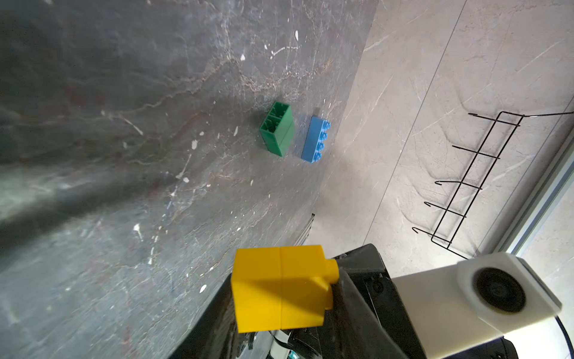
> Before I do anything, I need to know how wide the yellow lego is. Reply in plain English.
Looks like 4.1 cm.
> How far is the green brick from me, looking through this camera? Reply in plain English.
17.1 cm, roughly.
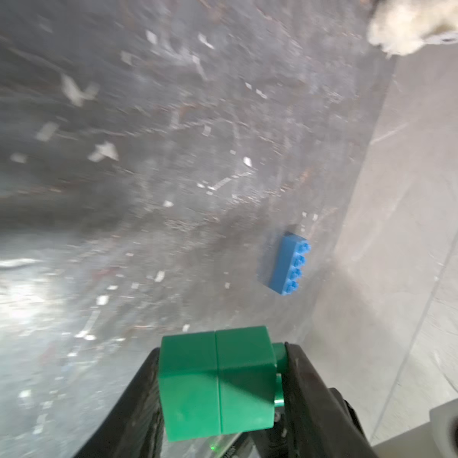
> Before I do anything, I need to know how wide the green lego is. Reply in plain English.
Looks like 3.6 cm.
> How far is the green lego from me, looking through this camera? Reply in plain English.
7.5 cm, roughly.
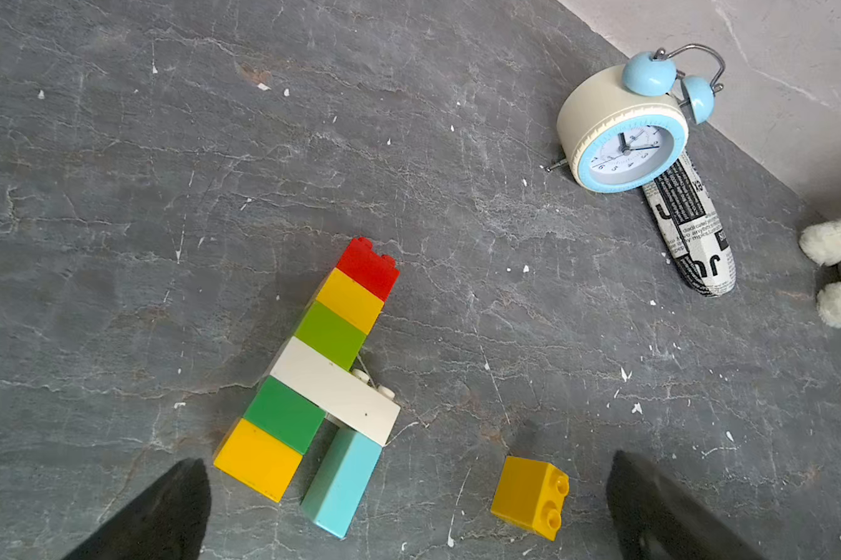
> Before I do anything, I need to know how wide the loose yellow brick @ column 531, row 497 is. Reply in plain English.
Looks like 3.8 cm.
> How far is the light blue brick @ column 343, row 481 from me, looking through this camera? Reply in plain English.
18.9 cm, roughly.
